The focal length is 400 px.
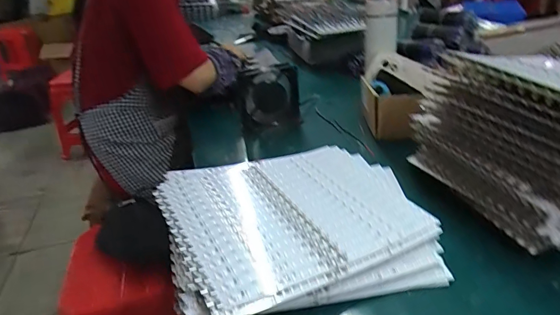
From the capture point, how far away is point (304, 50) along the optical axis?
1343 millimetres

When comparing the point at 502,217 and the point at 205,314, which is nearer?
the point at 205,314

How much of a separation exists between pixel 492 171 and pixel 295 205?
25.1cm

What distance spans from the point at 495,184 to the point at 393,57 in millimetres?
430

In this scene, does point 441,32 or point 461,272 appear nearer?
point 461,272

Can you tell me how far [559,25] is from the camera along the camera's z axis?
150.6 cm

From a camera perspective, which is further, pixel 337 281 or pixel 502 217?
pixel 502 217

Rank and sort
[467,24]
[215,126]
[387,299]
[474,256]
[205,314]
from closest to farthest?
[205,314], [387,299], [474,256], [215,126], [467,24]

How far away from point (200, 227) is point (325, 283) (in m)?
0.163

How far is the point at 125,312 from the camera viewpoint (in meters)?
0.771

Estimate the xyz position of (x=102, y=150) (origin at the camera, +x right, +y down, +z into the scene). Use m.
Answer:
(-0.439, -0.016, 0.994)

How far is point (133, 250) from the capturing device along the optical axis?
866 mm

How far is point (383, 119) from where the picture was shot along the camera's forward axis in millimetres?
728

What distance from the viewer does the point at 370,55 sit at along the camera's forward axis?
870mm

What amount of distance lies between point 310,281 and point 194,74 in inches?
26.67

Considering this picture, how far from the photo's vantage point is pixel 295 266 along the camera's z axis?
43.0 cm

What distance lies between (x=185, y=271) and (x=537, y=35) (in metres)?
1.633

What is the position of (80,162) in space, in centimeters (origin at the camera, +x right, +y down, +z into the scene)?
(-122.9, 2.8, 247.9)

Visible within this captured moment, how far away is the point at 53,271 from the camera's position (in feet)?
5.048

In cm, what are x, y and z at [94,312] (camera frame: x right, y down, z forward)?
(-35.5, 29.6, 76.9)

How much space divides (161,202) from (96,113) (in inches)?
21.75

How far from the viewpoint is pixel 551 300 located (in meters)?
0.413

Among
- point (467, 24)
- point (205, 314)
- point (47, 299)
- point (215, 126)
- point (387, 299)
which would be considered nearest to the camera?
point (205, 314)
